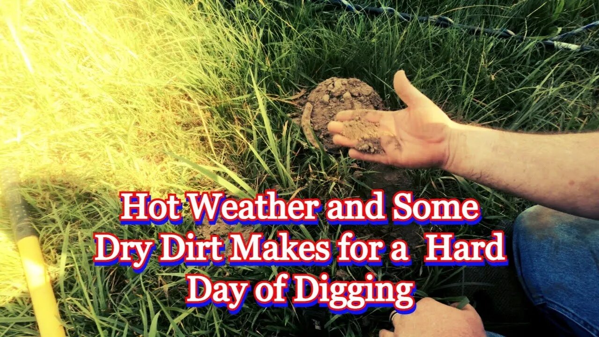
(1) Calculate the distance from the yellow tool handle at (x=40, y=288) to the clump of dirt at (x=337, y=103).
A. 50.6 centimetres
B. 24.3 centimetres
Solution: A
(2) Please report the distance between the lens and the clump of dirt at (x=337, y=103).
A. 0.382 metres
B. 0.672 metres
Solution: B
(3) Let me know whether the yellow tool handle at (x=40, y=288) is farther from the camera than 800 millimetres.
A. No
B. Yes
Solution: A
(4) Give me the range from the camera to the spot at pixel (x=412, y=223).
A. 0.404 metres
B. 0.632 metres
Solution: B
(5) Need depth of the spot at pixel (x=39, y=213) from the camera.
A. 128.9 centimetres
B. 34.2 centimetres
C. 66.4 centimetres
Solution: C
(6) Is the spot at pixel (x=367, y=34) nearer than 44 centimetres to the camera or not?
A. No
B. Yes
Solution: A
